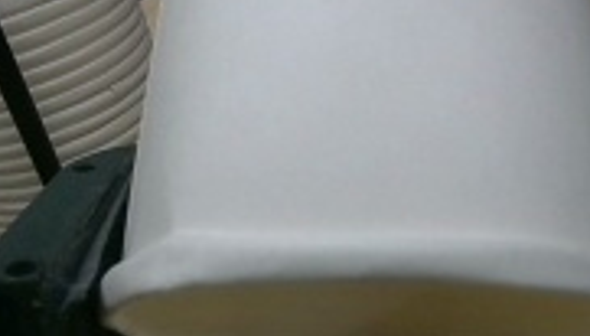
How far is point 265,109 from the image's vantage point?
6.2 centimetres

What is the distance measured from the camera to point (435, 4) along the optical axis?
6.3 centimetres

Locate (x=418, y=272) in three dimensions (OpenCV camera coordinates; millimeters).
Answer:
(10, 8, 55)

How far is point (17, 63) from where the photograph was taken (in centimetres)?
17.6

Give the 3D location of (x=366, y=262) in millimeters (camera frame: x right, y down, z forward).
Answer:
(6, 7, 56)

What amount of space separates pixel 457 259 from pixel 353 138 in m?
0.013

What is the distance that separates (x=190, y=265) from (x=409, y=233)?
0.71 inches

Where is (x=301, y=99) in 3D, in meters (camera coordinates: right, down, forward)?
(0.001, -0.006, 0.062)

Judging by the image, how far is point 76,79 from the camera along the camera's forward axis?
200 millimetres

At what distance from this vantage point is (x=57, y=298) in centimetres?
6.7

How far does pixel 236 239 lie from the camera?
5.8 centimetres

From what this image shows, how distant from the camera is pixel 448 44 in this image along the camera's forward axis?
0.062 metres

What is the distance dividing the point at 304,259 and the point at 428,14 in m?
0.024

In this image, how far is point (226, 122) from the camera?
6.4cm

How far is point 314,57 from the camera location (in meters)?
0.062

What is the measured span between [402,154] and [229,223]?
16 mm
